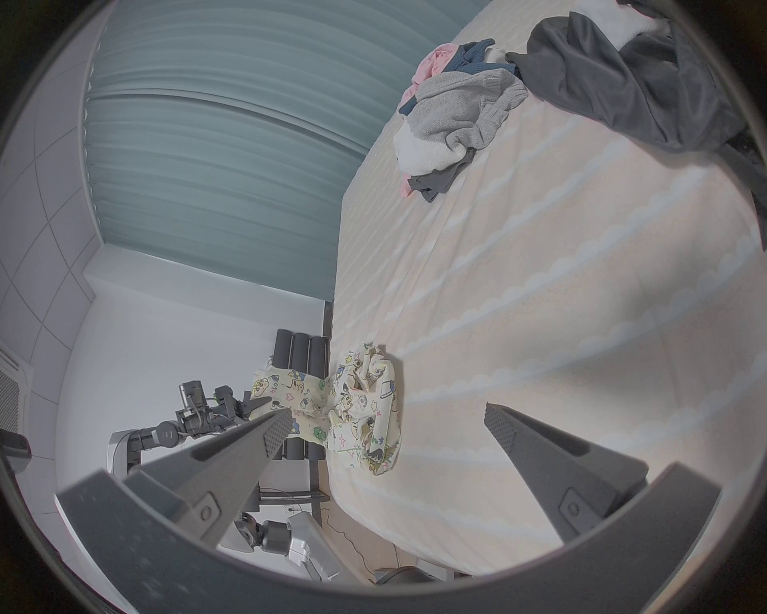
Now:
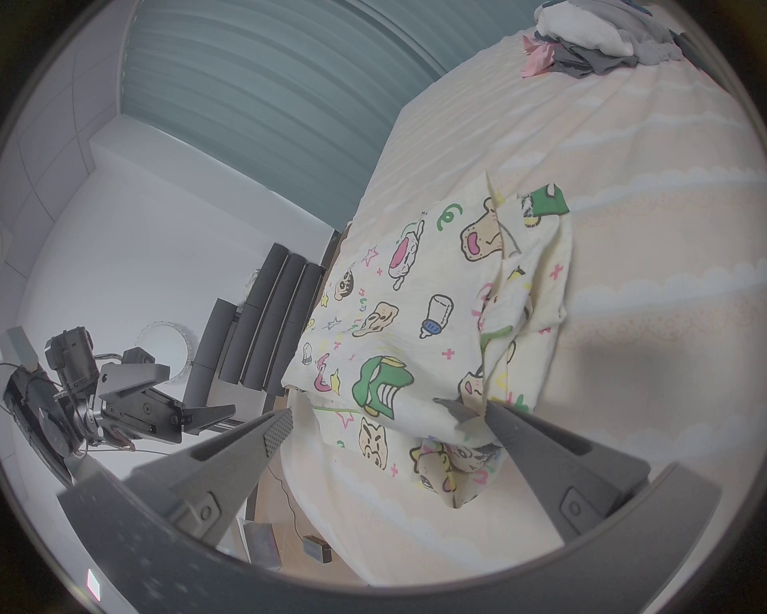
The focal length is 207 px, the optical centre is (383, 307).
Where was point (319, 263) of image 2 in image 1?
[321, 334]
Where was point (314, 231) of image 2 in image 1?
[308, 309]
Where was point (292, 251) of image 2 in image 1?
[295, 331]
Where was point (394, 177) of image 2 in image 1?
[347, 295]
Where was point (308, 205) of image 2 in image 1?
[296, 288]
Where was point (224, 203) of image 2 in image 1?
[225, 307]
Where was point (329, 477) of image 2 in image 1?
[352, 486]
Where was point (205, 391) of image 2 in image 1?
hidden
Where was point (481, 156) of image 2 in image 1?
[380, 300]
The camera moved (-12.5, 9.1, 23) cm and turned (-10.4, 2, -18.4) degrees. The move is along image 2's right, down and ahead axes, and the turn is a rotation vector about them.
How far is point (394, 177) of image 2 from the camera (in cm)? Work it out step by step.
In image 1: (347, 295)
Lens distortion: too large to triangulate
Depth: about 41.1 cm
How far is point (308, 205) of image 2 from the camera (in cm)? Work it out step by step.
In image 1: (296, 288)
Lens distortion: too large to triangulate
Depth: about 182.6 cm
